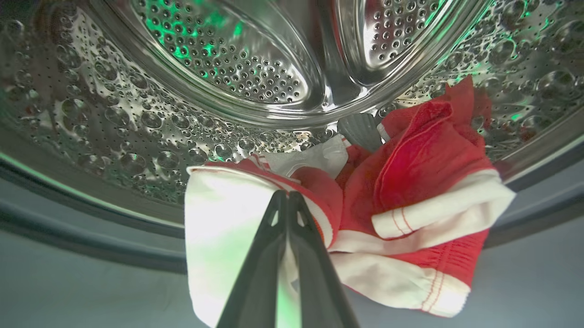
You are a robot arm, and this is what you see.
Input: depth of pixel 523,251
Output: approximately 10.0 centimetres
Input: Depth estimate for pixel 431,244, please.
Output: approximately 11.3 centimetres
Input: what's the real distance pixel 523,251 to pixel 431,244
Output: approximately 4.1 centimetres
Input: Of pixel 378,297 and pixel 135,56, which lies nearer to the camera?
Output: pixel 378,297
